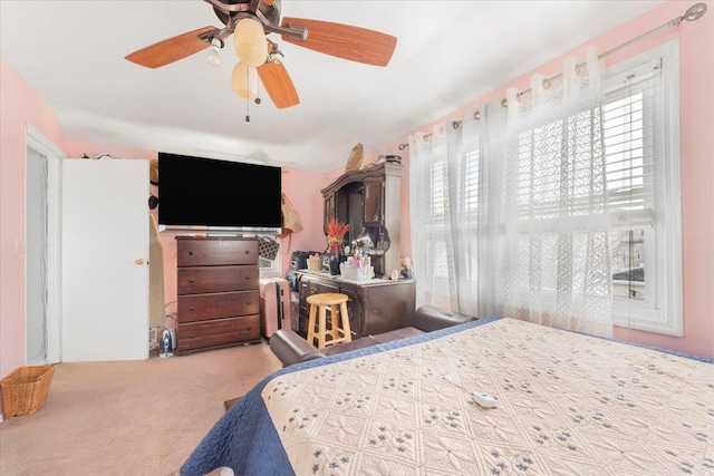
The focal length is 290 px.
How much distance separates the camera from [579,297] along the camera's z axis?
1501mm

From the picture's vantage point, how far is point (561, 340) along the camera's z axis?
131cm

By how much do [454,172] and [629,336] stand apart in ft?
4.60

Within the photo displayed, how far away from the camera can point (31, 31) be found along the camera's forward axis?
1598mm

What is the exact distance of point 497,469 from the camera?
22.3 inches

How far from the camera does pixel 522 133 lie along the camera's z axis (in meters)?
1.74

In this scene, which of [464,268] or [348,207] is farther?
[348,207]

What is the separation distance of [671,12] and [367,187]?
210 cm

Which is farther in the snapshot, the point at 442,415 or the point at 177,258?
the point at 177,258

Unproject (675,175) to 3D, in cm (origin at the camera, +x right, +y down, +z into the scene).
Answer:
(140, -27, 126)

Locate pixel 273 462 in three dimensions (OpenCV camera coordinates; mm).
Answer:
(-191, 515, 661)

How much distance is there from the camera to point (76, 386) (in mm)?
2270

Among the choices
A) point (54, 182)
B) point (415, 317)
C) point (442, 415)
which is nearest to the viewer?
point (442, 415)

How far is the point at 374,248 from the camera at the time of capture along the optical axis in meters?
2.82

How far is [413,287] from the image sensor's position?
8.21ft

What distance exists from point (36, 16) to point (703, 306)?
11.3 feet

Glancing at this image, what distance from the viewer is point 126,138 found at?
10.1 ft

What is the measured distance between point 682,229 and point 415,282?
1.60 meters

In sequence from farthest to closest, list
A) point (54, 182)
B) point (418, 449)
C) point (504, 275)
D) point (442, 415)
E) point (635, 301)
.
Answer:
point (54, 182)
point (504, 275)
point (635, 301)
point (442, 415)
point (418, 449)

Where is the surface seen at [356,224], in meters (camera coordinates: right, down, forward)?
(-0.01, -0.15, 3.25)

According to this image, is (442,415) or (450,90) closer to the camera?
(442,415)

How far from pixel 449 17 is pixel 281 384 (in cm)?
184

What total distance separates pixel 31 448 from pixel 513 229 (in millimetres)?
3000
